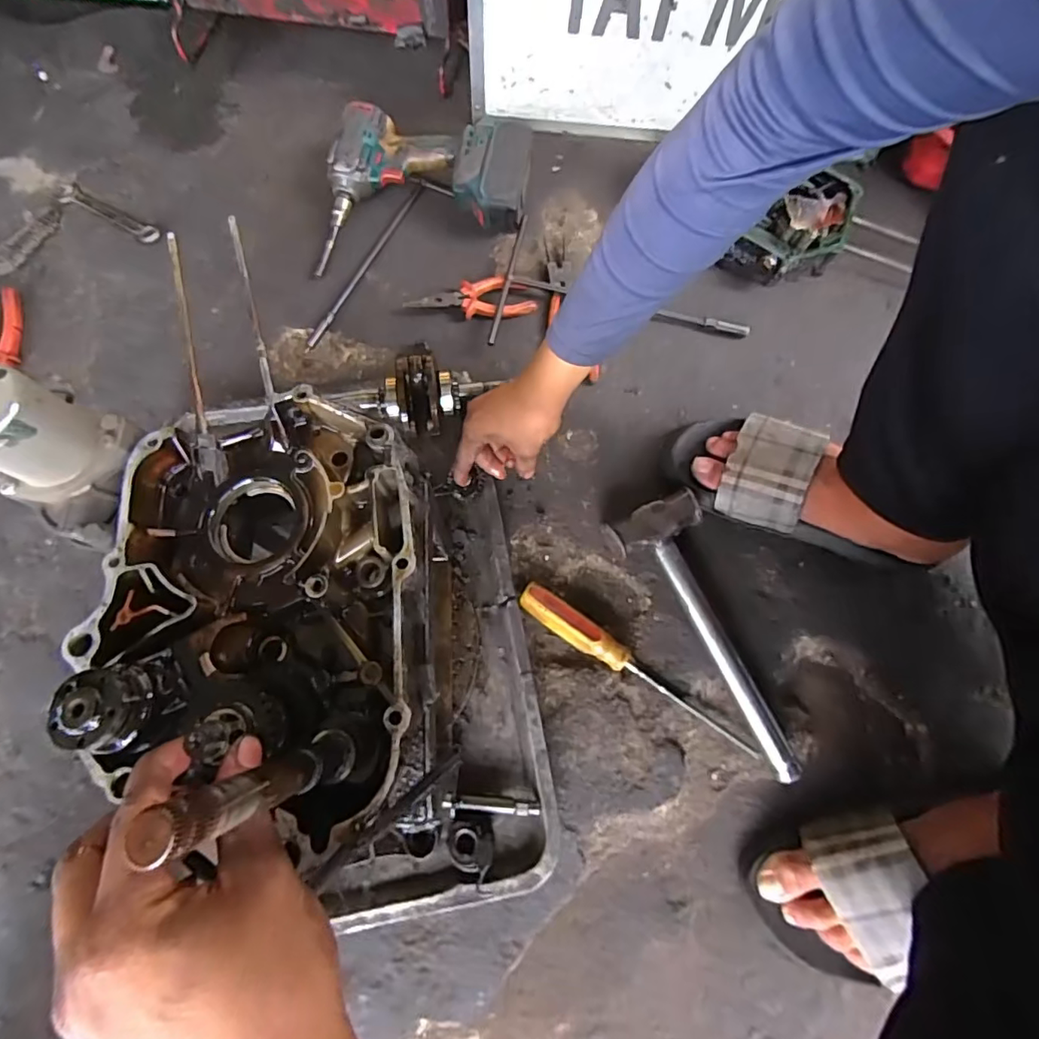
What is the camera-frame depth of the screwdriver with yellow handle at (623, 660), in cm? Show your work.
Edge pixels: (523, 591), (758, 759)
True span across the line of sight ≈ 27.7 cm
Span in pixels = √((758 - 523)² + (759 - 591)²) = 289 px
Focal length ≈ 530 px
Depth = focal length · true span / span in pixels = 530 · 27.7 / 289 = 50.8 cm
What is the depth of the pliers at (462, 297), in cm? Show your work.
Edge pixels: (404, 306), (537, 303)
True span across the line of sight ≈ 16.3 cm
Span in pixels = √((537 - 404)² + (306 - 303)²) = 133 px
Depth = focal length · true span / span in pixels = 530 · 16.3 / 133 = 65.0 cm
